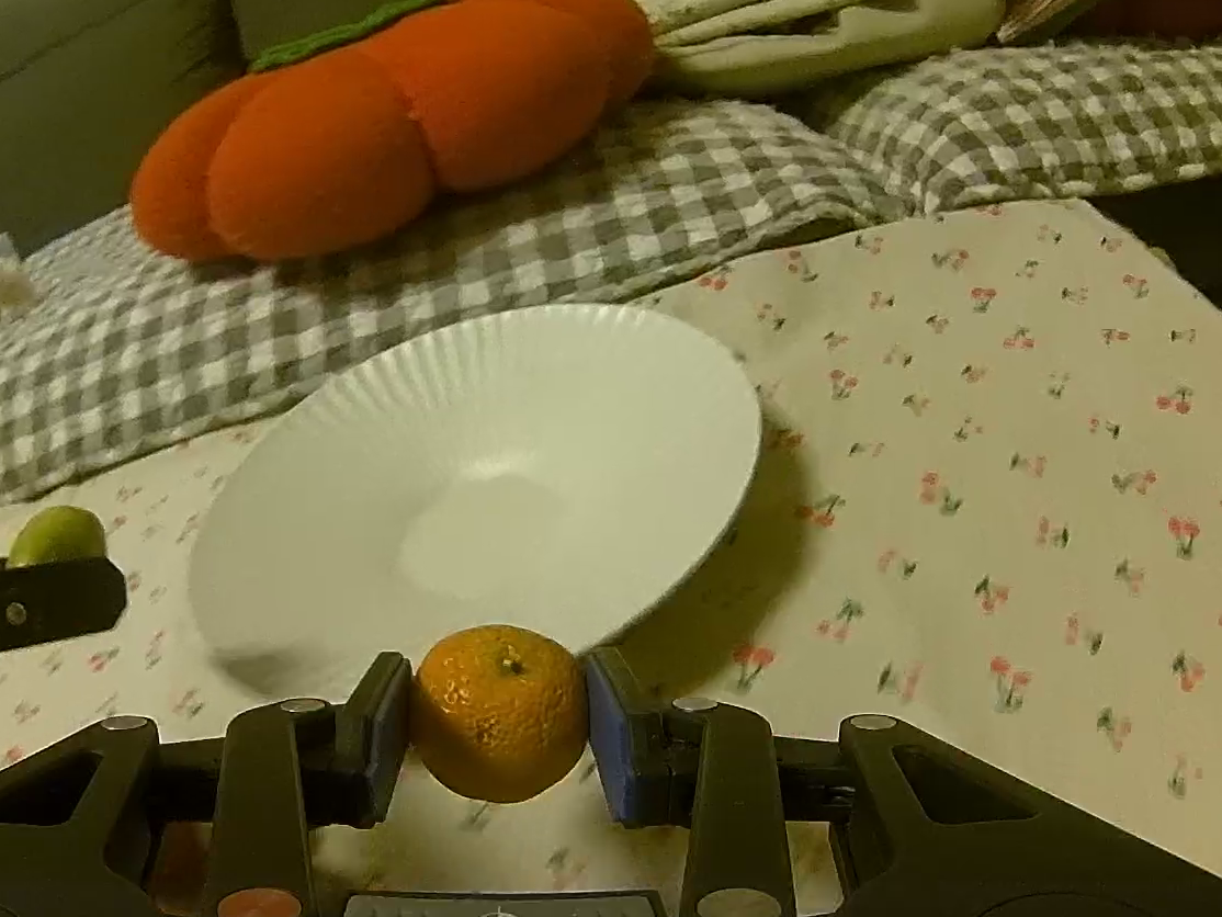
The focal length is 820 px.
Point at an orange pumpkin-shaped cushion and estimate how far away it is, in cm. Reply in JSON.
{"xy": [326, 153], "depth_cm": 39.2}
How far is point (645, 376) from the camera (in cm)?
30.9
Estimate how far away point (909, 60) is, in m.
0.470
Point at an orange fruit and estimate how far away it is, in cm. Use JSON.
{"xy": [497, 702], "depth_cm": 12.5}
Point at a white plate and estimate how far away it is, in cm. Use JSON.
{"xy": [540, 470], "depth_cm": 32.4}
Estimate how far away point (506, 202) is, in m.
0.448
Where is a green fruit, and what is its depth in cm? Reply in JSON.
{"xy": [58, 534], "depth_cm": 18.0}
